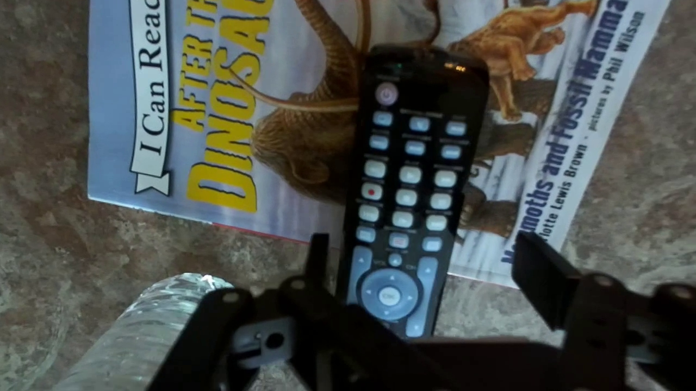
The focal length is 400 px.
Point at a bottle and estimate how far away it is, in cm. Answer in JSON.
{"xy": [122, 360], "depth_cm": 14.5}
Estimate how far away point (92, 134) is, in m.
0.187
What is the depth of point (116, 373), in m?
0.140
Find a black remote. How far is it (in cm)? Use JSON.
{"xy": [424, 84], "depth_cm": 15.4}
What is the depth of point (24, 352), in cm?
22.9
